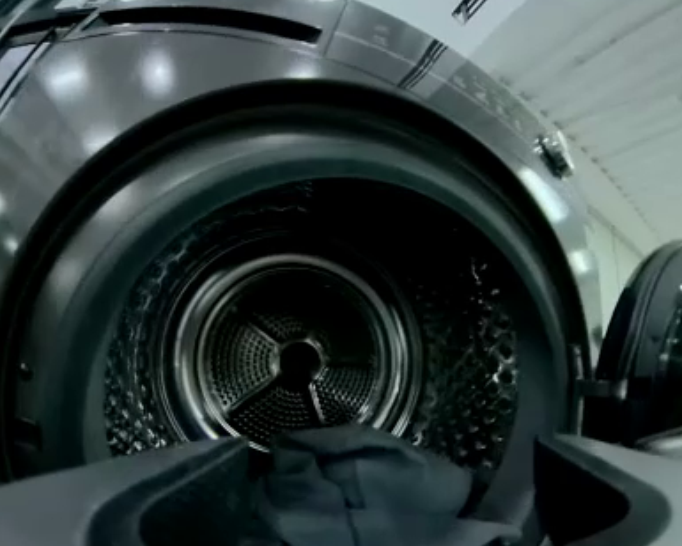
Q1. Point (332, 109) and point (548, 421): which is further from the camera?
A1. point (548, 421)

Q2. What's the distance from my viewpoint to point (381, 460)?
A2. about 237 mm

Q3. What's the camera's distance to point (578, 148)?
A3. about 1919 mm

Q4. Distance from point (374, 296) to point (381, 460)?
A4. about 429 mm

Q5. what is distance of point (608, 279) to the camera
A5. about 2114 mm

